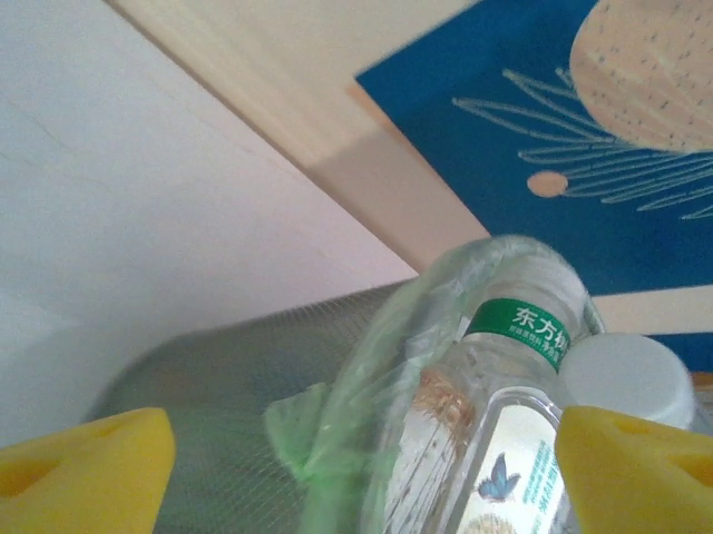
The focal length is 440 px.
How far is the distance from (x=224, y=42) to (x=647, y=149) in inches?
14.27

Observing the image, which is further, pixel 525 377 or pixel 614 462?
pixel 525 377

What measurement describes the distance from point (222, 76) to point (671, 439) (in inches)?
16.67

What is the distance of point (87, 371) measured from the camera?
0.302 m

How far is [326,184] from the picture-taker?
500mm

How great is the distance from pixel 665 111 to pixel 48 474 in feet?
1.330

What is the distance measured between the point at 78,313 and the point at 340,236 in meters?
0.278

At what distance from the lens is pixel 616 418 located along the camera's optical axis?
3.22 inches

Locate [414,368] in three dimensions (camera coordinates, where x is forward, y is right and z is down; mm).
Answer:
(114, 15, 27)

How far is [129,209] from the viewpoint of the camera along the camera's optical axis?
34.1 cm

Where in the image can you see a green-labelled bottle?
[518,323]

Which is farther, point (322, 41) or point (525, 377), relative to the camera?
point (322, 41)

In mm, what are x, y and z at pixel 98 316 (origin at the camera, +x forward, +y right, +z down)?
(313, -186, 36)

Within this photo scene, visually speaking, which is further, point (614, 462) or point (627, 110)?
point (627, 110)

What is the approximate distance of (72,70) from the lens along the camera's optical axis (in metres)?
0.327

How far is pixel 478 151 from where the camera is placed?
0.403 meters

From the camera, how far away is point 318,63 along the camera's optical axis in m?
0.363

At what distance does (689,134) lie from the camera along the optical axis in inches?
13.13
